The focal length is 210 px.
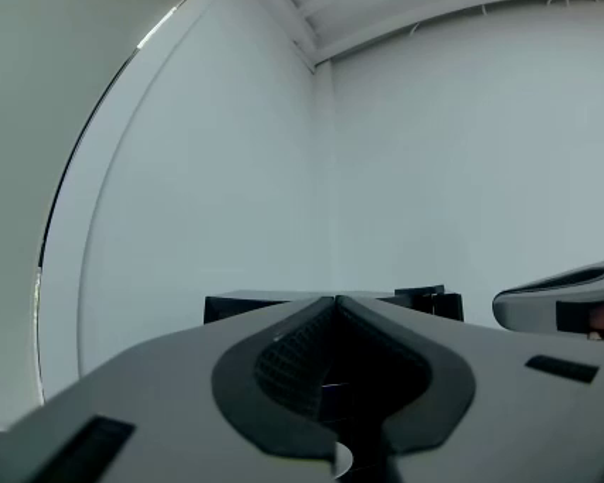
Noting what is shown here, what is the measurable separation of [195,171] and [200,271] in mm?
328

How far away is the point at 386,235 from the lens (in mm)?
983

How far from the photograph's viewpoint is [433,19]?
2.808 ft

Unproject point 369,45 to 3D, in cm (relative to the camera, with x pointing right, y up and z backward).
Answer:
(49.2, 152.2, -116.9)

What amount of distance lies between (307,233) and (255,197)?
37.9cm

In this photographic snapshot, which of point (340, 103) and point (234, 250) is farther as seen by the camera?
point (340, 103)

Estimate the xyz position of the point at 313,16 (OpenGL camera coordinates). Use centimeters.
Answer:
(1.6, 169.2, -106.9)

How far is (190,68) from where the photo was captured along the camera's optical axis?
24.02 inches

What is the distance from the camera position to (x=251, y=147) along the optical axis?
2.859 ft

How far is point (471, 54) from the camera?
28.28 inches

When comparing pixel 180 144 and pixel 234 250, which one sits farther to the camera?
pixel 234 250

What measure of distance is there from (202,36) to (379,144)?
1042mm

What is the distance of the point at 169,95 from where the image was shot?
0.567m

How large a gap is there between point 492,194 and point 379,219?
21.67 inches

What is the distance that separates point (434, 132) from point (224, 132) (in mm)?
1021

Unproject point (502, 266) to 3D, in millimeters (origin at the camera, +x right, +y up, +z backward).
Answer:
(803, -146, -661)

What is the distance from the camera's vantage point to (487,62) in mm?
666

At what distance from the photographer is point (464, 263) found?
76.1cm

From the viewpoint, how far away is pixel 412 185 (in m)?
0.929

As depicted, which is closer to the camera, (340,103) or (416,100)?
(416,100)

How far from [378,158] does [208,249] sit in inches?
36.73
